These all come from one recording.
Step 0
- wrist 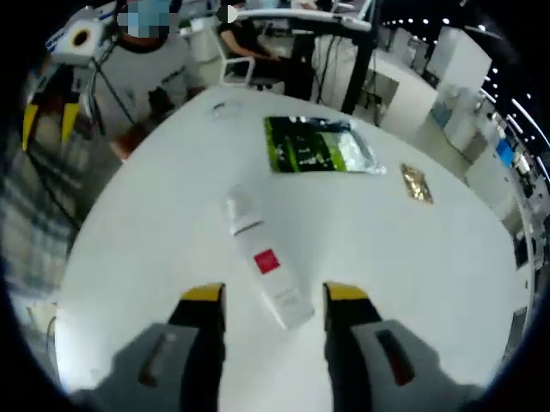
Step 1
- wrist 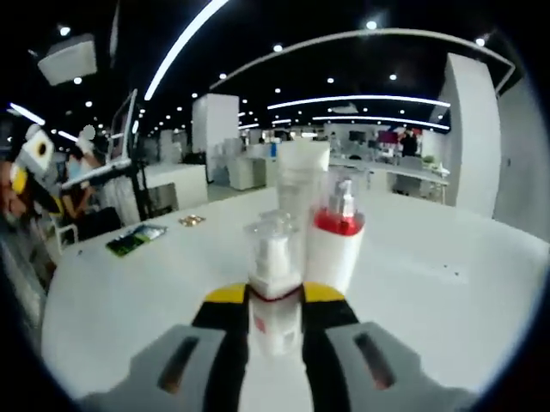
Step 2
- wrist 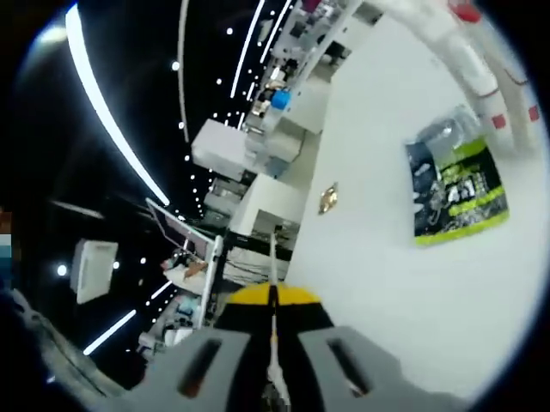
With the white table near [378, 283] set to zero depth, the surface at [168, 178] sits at three hundred eighty centimetres.
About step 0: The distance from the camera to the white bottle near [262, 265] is twelve centimetres.
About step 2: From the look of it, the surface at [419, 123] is eighteen centimetres from the camera.
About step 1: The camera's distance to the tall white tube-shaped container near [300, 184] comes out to sixteen centimetres.
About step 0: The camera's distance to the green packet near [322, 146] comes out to twenty-two centimetres.
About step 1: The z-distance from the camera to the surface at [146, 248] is thirty centimetres.
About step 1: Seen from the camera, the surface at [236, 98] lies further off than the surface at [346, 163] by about one hundred ninety-one centimetres.
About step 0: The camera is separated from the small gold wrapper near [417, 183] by twenty-one centimetres.
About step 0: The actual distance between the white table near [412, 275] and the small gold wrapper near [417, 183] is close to fifteen centimetres.
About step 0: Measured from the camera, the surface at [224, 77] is one hundred eight centimetres away.
